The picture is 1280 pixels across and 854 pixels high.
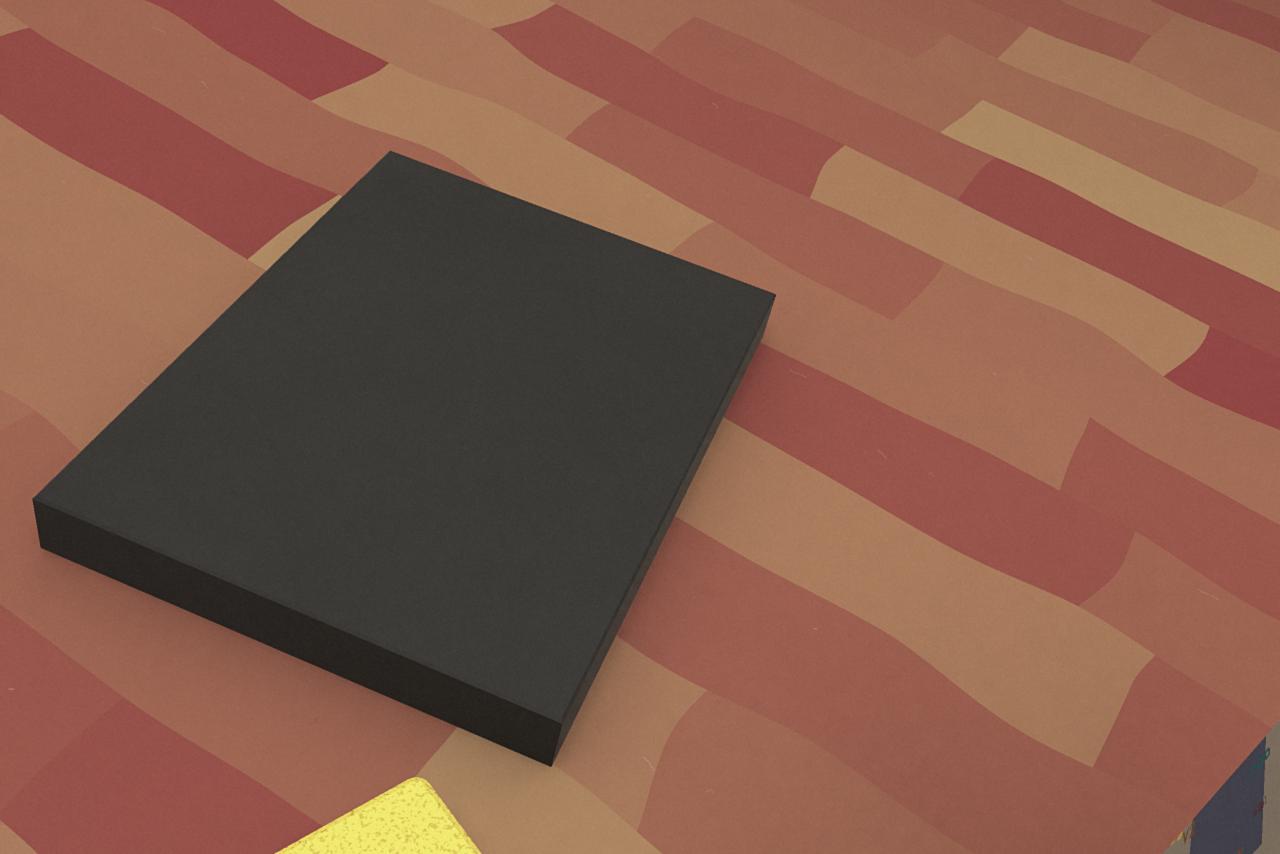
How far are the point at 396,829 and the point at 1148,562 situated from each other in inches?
10.65

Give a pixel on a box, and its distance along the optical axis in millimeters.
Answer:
(424, 449), 396 millimeters

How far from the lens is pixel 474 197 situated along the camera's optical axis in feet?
1.605

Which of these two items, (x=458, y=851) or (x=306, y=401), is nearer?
(x=458, y=851)

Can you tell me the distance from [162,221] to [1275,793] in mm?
399

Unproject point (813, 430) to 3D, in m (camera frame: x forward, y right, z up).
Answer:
(0.465, 0.059, -0.001)

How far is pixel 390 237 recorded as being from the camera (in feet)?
1.521

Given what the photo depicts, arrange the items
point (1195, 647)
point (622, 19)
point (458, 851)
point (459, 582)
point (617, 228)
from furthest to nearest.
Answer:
point (622, 19), point (617, 228), point (1195, 647), point (459, 582), point (458, 851)

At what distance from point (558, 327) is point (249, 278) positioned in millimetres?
110

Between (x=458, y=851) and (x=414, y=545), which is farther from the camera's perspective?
(x=414, y=545)

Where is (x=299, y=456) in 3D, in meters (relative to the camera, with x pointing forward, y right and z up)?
(0.385, -0.095, -0.008)

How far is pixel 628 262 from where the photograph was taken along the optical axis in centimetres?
47.8

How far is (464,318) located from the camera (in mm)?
441

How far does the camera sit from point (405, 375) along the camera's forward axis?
417 mm

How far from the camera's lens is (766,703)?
14.96 inches

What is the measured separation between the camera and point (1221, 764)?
39.4cm

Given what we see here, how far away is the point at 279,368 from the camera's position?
1.341 feet

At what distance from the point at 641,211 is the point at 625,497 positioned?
17.7cm
